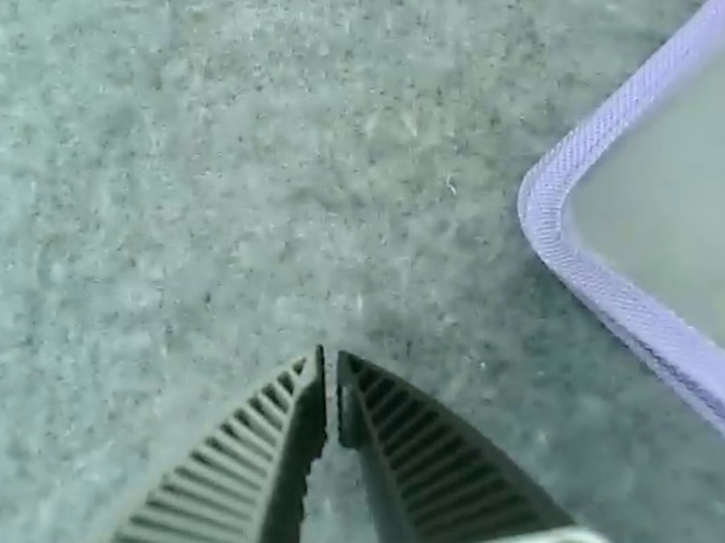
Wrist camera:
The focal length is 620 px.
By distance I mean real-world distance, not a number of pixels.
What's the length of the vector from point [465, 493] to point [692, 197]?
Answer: 0.130 metres.
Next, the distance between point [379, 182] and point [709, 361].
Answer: 0.098 metres.
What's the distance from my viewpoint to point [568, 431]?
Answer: 0.157 metres.
